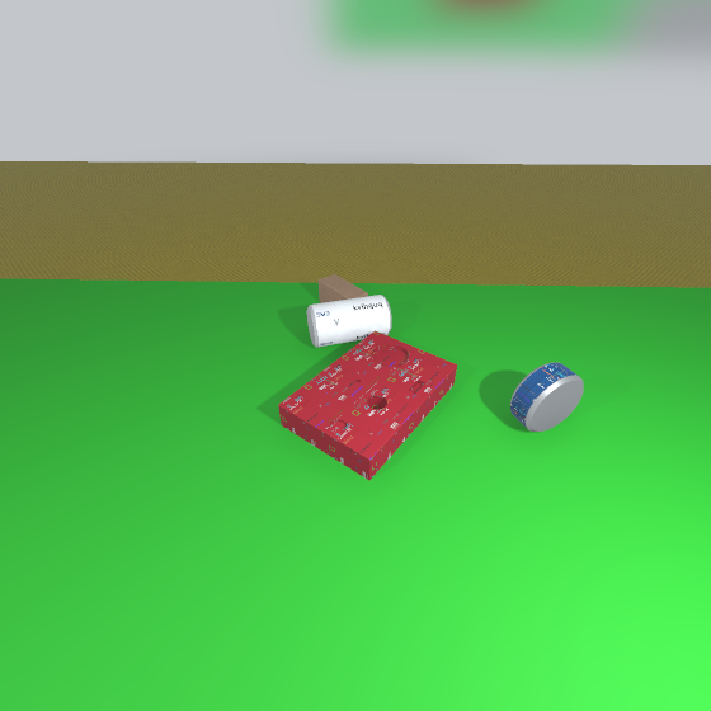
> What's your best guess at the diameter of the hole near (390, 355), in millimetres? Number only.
53
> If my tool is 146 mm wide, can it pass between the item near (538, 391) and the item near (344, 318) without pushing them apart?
Yes.
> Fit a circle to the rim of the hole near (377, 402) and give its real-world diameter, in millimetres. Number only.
25
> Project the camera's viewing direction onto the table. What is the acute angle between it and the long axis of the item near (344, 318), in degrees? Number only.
74
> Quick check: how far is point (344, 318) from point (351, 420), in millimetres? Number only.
193
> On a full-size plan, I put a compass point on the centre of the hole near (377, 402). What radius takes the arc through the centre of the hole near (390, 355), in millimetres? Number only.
97
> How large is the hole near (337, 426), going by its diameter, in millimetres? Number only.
21
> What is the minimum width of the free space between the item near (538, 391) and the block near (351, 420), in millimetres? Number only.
84
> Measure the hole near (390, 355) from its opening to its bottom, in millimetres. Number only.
7
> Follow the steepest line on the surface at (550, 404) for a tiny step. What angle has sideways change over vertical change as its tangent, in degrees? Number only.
0
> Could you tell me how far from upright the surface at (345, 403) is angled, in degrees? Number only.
90
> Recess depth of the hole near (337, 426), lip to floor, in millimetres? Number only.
3
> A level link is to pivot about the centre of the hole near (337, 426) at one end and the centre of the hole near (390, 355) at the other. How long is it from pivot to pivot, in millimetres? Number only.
150
